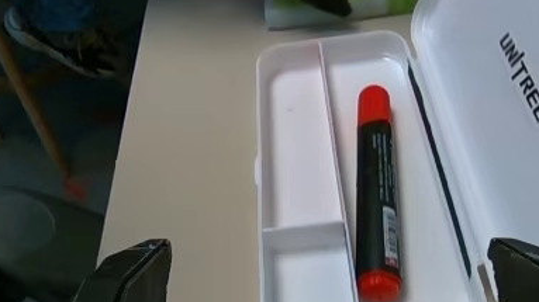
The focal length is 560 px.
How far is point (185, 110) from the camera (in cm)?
31.1
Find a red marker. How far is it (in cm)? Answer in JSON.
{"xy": [377, 259], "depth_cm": 21.2}
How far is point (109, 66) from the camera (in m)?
1.200
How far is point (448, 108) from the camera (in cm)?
26.5
